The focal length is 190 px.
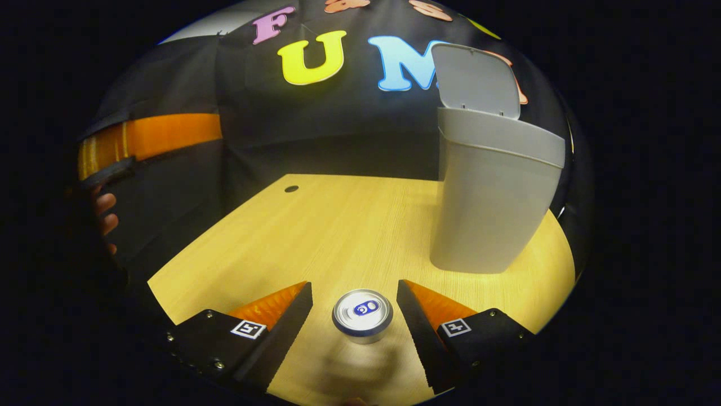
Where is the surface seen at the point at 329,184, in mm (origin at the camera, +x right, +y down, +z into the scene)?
(-97, -90, 605)

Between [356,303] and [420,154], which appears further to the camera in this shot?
[420,154]

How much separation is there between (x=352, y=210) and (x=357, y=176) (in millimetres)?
232

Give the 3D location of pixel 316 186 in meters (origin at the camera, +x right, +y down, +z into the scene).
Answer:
(-0.141, -0.081, 0.600)

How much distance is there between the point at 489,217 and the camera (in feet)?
0.648

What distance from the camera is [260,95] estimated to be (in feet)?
1.727

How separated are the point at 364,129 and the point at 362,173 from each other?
18.8cm

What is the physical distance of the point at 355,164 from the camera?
2.126 ft

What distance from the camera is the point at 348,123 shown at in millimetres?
558

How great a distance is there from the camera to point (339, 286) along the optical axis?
276mm

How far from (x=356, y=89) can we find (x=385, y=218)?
489 millimetres

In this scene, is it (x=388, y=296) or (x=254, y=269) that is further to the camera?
(x=254, y=269)

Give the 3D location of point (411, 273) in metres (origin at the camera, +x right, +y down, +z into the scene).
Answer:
(0.094, 0.131, 0.285)

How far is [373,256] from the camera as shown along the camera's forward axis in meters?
0.329

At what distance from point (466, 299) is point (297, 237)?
0.373 meters

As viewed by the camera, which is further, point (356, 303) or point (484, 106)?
point (484, 106)

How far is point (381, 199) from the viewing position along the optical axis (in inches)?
19.44

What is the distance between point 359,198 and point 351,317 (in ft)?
1.319

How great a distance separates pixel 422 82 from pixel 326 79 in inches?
12.98

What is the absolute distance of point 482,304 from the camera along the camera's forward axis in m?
0.198

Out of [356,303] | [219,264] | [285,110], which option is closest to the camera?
[356,303]

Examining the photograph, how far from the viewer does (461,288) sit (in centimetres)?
23.7

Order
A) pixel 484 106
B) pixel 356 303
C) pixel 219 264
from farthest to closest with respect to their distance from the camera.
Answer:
pixel 219 264, pixel 484 106, pixel 356 303
